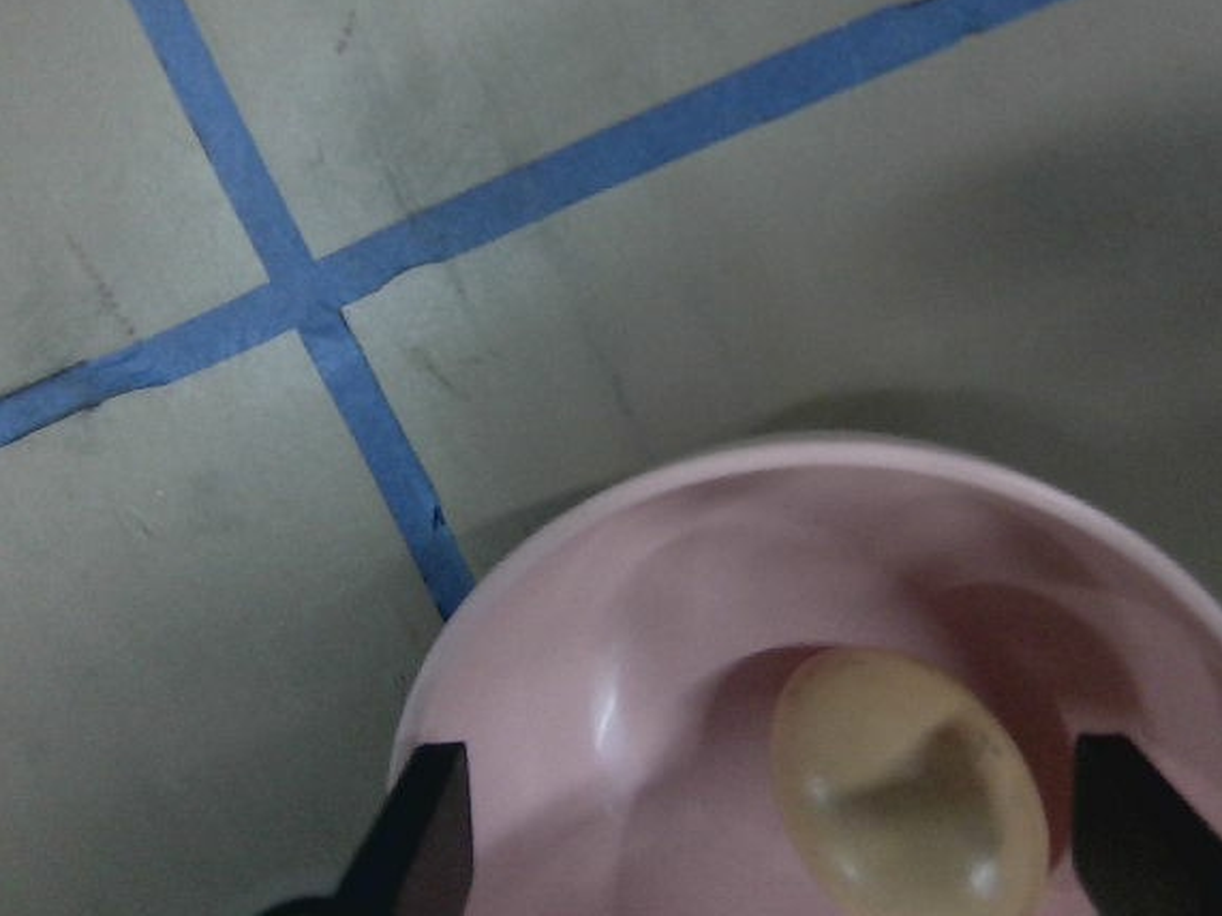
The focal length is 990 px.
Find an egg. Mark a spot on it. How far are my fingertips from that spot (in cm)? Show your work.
Where the fingertips would meet: at (762, 761), depth ≈ 16.0 cm
Egg: at (910, 782), depth ≈ 16.6 cm
Forward = object depth − fingertip depth = 16.6 − 16.0 = 0.6 cm
Right of the fingertips ≈ 2.5 cm
Down from the fingertips ≈ 0.5 cm
Straight-line distance = √(forward² + right² + down²) = √(0.6² + 2.5² + 0.5²) = 2.6 cm
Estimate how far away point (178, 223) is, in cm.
19.4
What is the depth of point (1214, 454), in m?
0.180
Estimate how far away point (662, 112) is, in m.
0.178
